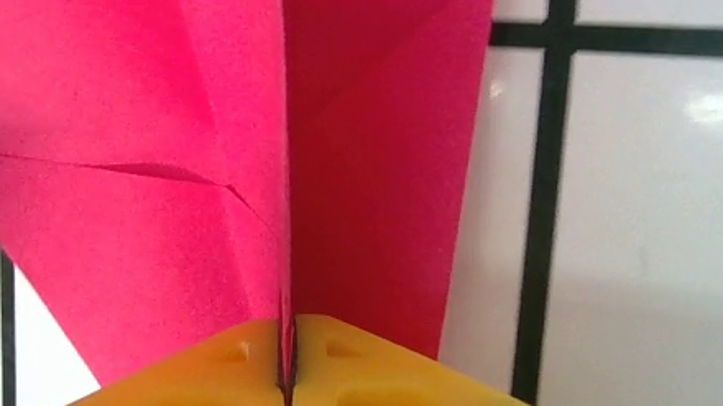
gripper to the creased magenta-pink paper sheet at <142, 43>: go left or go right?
left
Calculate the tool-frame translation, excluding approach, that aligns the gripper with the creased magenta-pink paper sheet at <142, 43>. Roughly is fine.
left: 0.02 meters; up: 0.03 meters
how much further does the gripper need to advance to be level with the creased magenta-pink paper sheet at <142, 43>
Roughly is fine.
~0.04 meters
